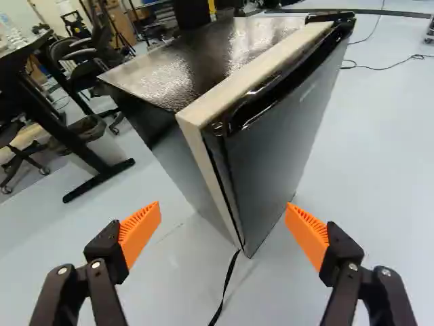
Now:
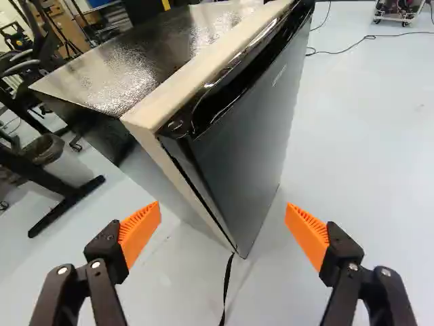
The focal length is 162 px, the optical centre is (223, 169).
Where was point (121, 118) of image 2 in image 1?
[176, 115]
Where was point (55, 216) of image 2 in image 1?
[88, 188]
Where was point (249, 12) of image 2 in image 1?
[290, 31]
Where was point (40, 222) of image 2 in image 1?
[74, 190]
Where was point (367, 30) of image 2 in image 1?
[415, 49]
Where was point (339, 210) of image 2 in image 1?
[354, 230]
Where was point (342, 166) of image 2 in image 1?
[365, 187]
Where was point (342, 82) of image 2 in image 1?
[379, 100]
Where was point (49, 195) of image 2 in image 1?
[87, 168]
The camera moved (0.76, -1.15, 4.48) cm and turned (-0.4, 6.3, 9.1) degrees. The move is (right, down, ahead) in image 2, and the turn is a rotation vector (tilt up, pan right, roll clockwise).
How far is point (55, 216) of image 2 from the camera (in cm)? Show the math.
Match in image 1: (88, 188)
Lens distortion: too large to triangulate
Depth: about 108.0 cm
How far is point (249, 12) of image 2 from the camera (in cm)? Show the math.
Match in image 1: (290, 31)
Lens distortion: small
Corrected for the turn = (290, 31) rotated by (0.4, -6.3, -9.1) degrees = (249, 26)
Shift in y = 26 - 12 = 14 px
Pixels from centre = 26 - 169 = -143 px
Depth = (focal length * move down - pixels from centre * move ahead) / shift = (162 * (-1.15) - (-143) * 4.48) / 14 = (-186.3 - (-640.64)) / 14 = 454.34 / 14 = 32.5 cm
